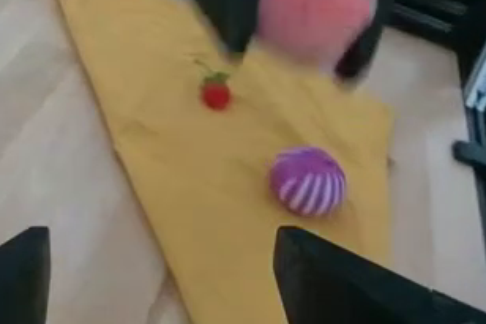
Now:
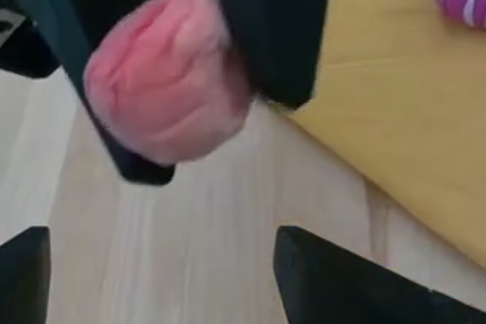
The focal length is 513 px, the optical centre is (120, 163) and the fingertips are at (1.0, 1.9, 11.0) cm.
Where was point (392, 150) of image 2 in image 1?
[194, 257]
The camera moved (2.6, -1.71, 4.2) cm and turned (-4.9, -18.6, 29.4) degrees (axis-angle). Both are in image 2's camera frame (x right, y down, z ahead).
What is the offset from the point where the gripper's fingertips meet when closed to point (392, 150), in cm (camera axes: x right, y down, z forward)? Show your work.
Match in image 1: (194, 257)
Lens distortion: small
Without the rotation = (194, 257) rotated by (4.9, 18.6, -29.4) degrees = (401, 123)
Parallax in y = 123 − 150 = -27 px
Pixels from centre = 123 − 163 = -40 px
Depth = (focal length × move down − pixels from centre × move ahead) / parallax = (513 × (-1.71) − (-40) × 4.2) / (-27) = (-877.23 − (-168)) / (-27) = -709.23 / (-27) = 26.3 cm
Right of the camera ≈ 14.1 cm
Down from the camera ≈ -0.7 cm
Offset = (right, down, depth) − fingertips = (14.1, -0.7, 26.3) − (1.0, 1.9, 11.0) = (13.1, -2.6, 15.3) cm
Would closing now pinch that exact spot? no
